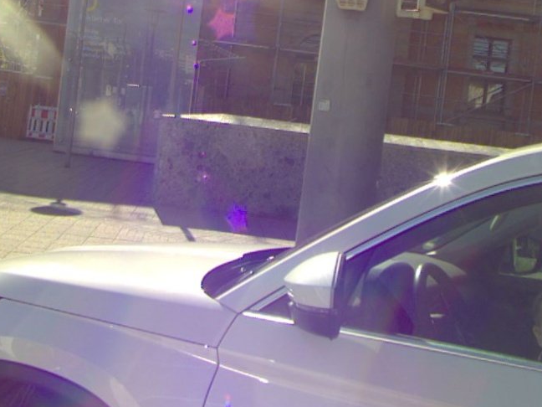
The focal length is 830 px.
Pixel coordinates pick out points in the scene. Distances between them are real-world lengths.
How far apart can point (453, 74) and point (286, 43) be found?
19.0 ft

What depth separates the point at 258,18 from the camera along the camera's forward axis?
28.4m

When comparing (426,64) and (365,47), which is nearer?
(365,47)

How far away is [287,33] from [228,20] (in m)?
2.75

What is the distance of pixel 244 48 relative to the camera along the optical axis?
27773mm

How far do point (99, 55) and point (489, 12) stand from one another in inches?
577

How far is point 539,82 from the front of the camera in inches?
1137

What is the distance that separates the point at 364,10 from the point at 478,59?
2635 centimetres

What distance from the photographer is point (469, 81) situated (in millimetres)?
29878

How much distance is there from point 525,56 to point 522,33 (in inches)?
31.3

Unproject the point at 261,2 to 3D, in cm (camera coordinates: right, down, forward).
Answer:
(-36, -671, 2834)

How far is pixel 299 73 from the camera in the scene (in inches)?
1368

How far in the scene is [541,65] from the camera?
2994 cm

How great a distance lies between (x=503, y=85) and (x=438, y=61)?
101 inches

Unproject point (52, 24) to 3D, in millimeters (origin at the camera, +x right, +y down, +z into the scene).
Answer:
(-7546, -5930, 27540)

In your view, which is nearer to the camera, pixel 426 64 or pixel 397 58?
pixel 397 58

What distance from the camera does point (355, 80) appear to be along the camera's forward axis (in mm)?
4971

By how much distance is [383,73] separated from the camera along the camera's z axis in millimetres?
4999

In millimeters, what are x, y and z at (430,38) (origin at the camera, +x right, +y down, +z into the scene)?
(5623, -5678, 29645)

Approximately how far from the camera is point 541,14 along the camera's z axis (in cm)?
2976
